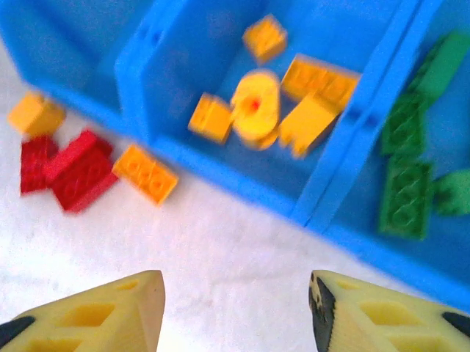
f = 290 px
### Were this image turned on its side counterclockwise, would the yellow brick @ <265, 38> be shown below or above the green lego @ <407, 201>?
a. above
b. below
b

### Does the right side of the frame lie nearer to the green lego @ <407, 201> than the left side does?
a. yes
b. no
a

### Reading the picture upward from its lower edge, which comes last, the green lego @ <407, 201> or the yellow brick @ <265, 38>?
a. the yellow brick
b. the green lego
a

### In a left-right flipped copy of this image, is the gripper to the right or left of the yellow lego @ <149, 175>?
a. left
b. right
a

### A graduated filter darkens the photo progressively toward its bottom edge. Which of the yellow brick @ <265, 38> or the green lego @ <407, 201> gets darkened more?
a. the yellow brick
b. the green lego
b

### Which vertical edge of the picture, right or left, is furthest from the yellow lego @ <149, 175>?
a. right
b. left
a

